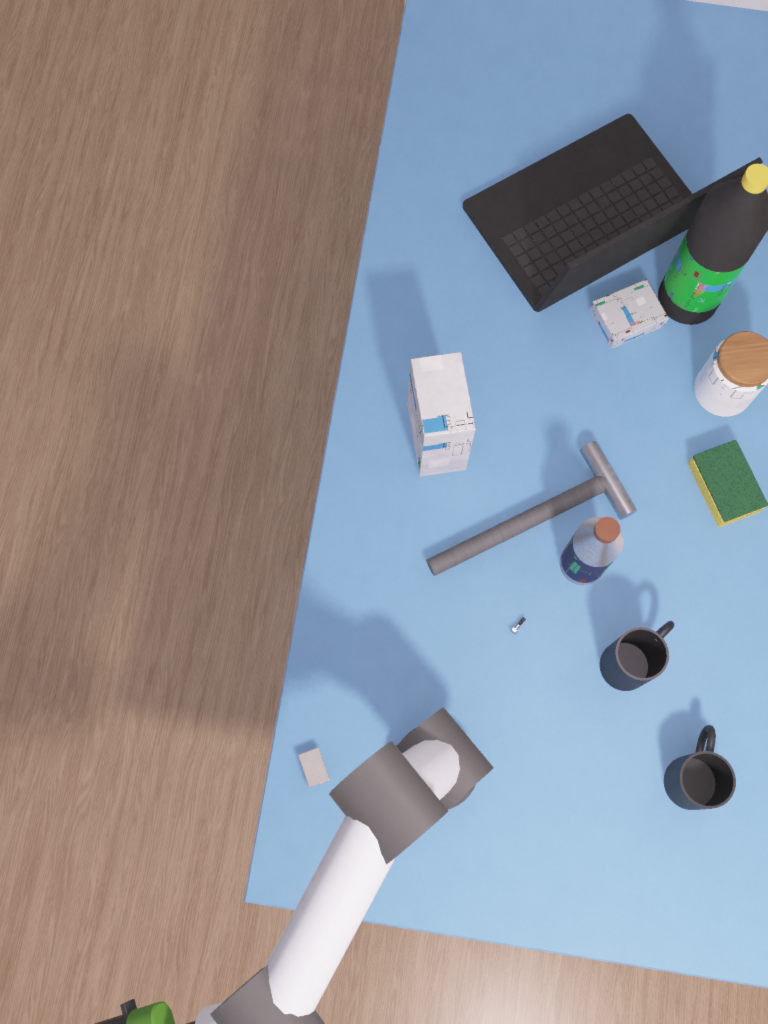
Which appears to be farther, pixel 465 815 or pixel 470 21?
pixel 470 21

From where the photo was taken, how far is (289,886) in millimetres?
1393

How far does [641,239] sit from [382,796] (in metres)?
0.841

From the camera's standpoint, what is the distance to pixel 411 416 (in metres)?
1.530

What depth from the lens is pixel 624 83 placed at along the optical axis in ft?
5.637

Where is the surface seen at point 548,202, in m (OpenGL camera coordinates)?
(0.241, 0.453, -1.647)

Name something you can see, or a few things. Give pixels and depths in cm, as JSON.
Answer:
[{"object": "laptop", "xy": [585, 211], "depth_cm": 164.2}, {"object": "sponge", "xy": [727, 483], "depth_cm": 150.6}]

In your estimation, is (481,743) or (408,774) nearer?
(408,774)

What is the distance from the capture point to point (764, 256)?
1.638 meters

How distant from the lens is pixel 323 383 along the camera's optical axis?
7.372 feet

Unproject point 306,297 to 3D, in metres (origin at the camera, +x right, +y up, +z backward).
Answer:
(-0.158, 0.438, -2.299)

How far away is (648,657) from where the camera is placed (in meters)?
1.458

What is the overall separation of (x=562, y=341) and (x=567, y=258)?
0.411 ft

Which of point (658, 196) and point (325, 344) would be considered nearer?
point (658, 196)

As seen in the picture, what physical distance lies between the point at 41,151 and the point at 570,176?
4.168ft

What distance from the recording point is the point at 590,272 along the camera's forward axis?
5.027 ft

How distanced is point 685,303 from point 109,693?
1229 mm

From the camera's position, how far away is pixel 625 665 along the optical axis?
1.468 metres
